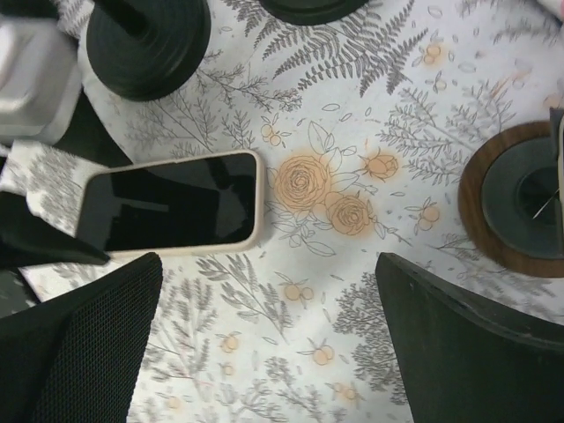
Estimate how far from the lens the point at (0, 154) is.
A) 0.211 m
B) 0.107 m

A

i need the depth for the point at (136, 176)
A) 0.722 m
B) 1.135 m
C) 0.459 m
D) 0.292 m

D

Now find how far the point at (563, 330) is from the point at (435, 131).
A) 0.087 m
B) 0.196 m
C) 0.130 m
D) 0.058 m

B

Please report the distance between the lens and the point at (563, 330).
A) 0.133 m
B) 0.045 m
C) 0.077 m
D) 0.026 m

C

What's the z-distance of the point at (435, 131) from the camera?
A) 0.252 m
B) 0.538 m
C) 0.118 m
D) 1.150 m

A

distance from the point at (0, 154) to the point at (493, 116)?
A) 0.063 m
B) 0.297 m
C) 0.647 m
D) 0.137 m

B

Q: distance between the point at (88, 290) and the point at (293, 344)?
A) 0.189 m
B) 0.090 m

A

Pick the nearer of the point at (493, 116) and the point at (88, 290).
A) the point at (493, 116)
B) the point at (88, 290)

B

